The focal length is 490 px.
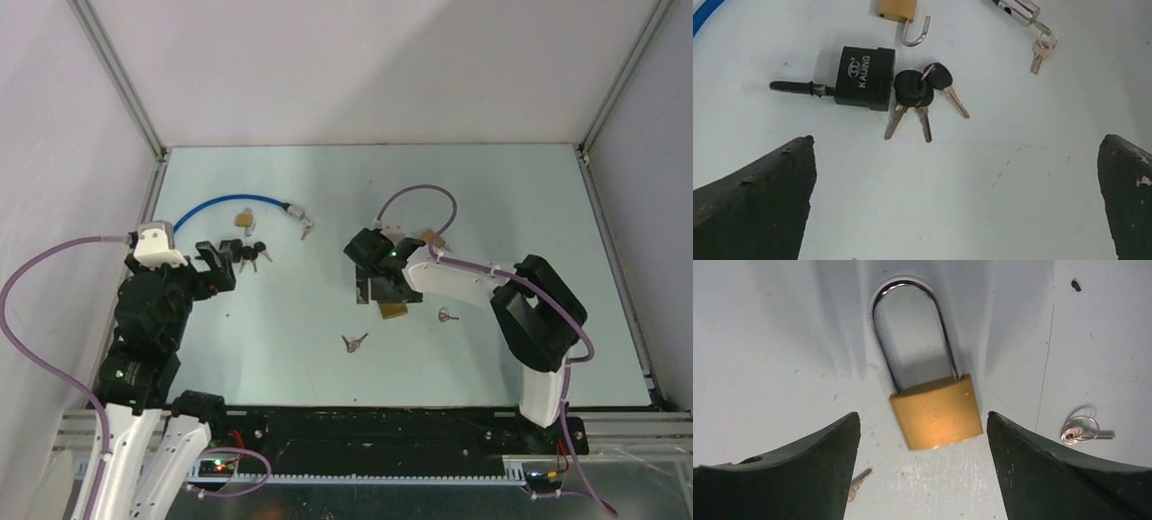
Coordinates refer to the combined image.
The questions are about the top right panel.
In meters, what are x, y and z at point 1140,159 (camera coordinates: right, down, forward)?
(0.052, 0.007, 0.113)

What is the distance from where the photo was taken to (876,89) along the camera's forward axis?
42.8 cm

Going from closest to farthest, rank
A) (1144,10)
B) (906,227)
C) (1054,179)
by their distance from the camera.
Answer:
1. (906,227)
2. (1054,179)
3. (1144,10)

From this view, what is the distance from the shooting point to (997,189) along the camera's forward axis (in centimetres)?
43.0

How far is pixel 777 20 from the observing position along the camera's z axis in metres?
0.472

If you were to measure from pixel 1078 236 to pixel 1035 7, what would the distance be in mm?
233

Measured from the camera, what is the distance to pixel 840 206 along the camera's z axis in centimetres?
40.8

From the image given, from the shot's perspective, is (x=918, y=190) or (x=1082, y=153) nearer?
(x=918, y=190)

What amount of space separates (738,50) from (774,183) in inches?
14.53

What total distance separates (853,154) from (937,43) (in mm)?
144

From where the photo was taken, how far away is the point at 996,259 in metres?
0.406

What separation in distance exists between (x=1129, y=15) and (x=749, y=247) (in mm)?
536

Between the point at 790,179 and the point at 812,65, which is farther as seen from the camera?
the point at 812,65

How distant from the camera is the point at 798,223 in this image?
13.9 cm

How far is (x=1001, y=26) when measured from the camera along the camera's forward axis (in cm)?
50.5

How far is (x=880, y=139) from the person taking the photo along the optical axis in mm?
436

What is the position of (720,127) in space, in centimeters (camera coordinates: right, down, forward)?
(-16.9, -0.3, 42.1)
